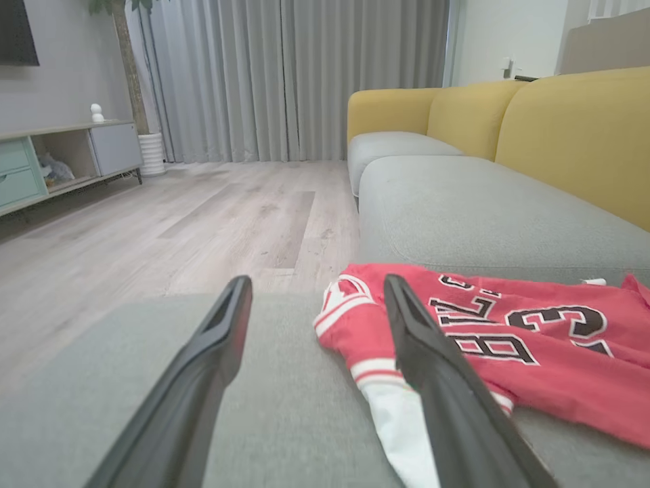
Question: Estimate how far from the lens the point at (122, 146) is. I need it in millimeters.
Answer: 2402 millimeters

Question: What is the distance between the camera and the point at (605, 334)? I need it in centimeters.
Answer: 28.6 centimeters

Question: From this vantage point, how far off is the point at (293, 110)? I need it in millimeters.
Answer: 3434 millimeters

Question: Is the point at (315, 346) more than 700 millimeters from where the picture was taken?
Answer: no

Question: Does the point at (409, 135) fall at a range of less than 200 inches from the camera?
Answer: yes

